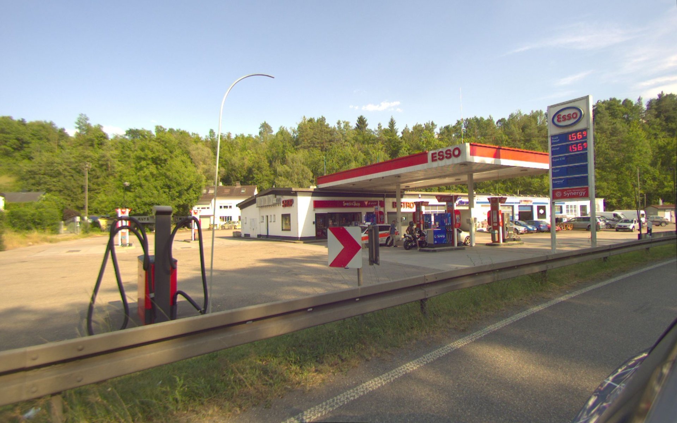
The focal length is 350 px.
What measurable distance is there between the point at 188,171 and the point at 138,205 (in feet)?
39.7

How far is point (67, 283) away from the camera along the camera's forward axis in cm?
1136

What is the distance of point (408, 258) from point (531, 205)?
39.6 m

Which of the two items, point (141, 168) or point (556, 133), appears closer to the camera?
point (556, 133)

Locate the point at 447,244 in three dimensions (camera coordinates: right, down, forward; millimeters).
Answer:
(6676, 2112, 20567)

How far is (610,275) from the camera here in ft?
26.1

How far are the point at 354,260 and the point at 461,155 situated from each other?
7410mm

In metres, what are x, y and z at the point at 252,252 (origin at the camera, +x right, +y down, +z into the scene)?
(-4.79, 2.57, 20.52)

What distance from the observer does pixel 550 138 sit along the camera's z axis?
16720mm

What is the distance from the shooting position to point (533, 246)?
2199cm

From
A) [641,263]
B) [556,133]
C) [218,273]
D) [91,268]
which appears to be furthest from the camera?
[556,133]

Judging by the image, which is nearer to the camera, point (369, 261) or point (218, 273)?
point (218, 273)

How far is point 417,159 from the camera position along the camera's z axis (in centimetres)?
2003

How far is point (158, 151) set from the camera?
58912 mm

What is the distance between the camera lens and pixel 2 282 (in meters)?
11.8

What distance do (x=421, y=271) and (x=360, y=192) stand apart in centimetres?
2008

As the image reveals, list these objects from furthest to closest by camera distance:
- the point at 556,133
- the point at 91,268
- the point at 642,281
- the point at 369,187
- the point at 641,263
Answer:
the point at 369,187, the point at 556,133, the point at 91,268, the point at 641,263, the point at 642,281

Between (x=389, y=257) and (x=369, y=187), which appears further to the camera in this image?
(x=369, y=187)

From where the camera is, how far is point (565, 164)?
16.2m

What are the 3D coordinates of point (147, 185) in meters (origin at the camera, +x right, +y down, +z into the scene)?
(-30.14, -3.44, 56.46)

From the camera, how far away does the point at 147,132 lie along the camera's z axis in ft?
193

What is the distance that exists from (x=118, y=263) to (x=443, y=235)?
17.9 meters

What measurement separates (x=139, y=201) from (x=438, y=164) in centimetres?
5123
